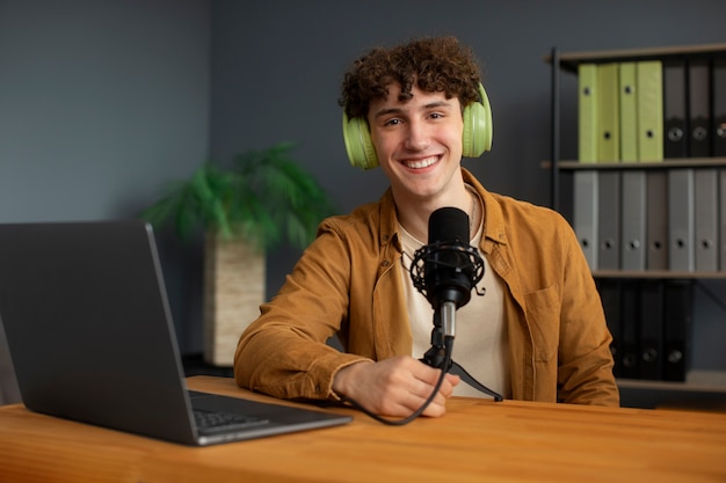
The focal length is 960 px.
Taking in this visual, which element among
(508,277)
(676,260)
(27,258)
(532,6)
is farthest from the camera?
(532,6)

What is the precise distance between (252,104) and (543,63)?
1434 millimetres

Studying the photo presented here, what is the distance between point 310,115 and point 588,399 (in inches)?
115

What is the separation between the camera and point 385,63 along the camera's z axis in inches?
75.2

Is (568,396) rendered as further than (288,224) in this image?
No

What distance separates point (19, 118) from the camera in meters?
3.63

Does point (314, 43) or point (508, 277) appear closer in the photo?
point (508, 277)

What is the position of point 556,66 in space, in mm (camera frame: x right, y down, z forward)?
(721, -654, 3570)

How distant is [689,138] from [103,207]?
2.35 metres

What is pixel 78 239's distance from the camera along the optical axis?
3.41 feet

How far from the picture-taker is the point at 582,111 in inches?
138

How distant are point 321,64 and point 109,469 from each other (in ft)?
11.9

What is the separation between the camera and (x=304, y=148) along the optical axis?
4500mm

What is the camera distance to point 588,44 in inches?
154

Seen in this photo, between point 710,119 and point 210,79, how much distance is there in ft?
7.95

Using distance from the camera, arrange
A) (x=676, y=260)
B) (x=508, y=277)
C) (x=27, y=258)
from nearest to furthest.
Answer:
1. (x=27, y=258)
2. (x=508, y=277)
3. (x=676, y=260)

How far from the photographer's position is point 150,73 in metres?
4.31

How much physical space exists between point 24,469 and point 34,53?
2.92m

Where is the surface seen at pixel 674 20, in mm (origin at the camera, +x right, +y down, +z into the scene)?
(1231, -876, 3781)

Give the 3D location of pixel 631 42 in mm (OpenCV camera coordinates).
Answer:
(1081, -803, 3852)

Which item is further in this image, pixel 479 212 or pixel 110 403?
pixel 479 212

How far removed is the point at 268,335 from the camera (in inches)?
62.0

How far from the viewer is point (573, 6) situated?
3963 mm
